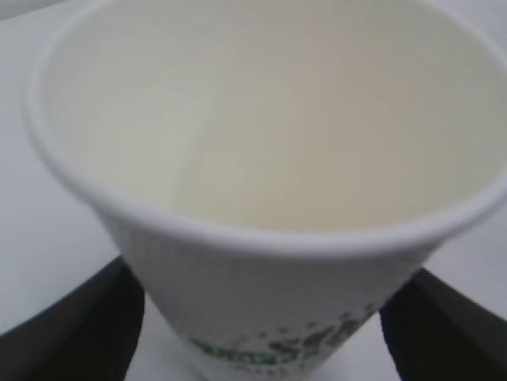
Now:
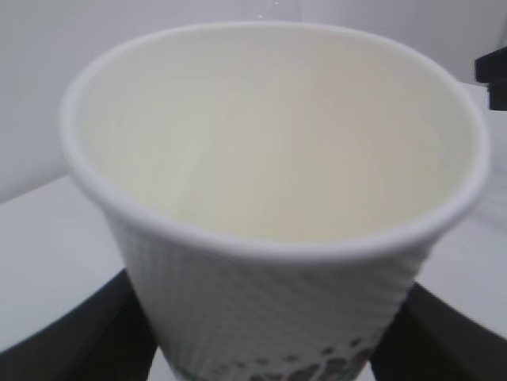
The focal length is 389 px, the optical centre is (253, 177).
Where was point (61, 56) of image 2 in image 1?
out of view
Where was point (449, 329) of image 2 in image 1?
on the gripper
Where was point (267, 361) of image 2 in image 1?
moved
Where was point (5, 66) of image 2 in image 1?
out of view
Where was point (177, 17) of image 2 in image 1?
out of view
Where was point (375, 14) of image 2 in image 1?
out of view
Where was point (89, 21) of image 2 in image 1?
out of view
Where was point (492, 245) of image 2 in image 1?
out of view
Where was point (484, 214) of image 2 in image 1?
out of view
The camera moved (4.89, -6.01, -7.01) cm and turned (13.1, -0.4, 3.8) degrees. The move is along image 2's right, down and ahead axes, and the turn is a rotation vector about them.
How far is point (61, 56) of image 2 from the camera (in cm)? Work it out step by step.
In image 1: out of view, so can't triangulate
Depth by eye ≈ 39.0 cm
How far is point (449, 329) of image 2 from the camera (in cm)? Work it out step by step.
In image 1: it moves with the camera, so can't triangulate
Depth by eye ≈ 7.2 cm
